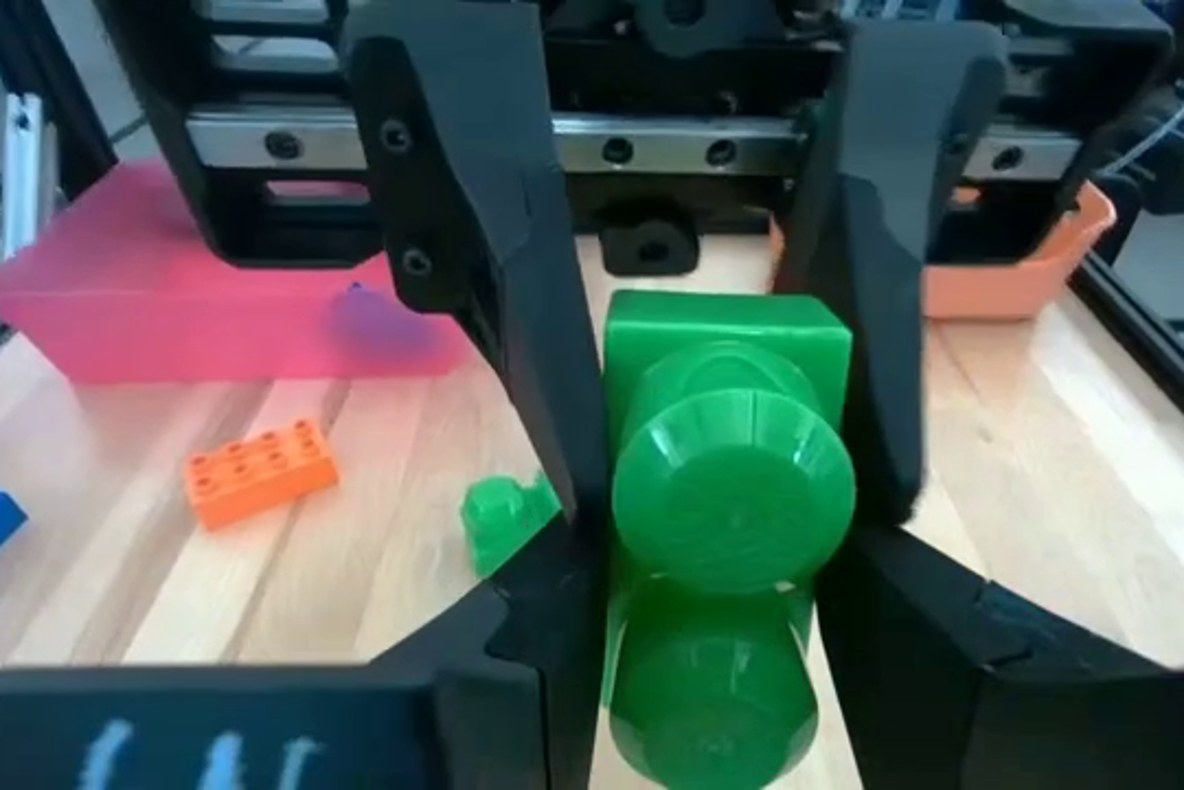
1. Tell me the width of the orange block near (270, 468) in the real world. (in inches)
1.4 inches.
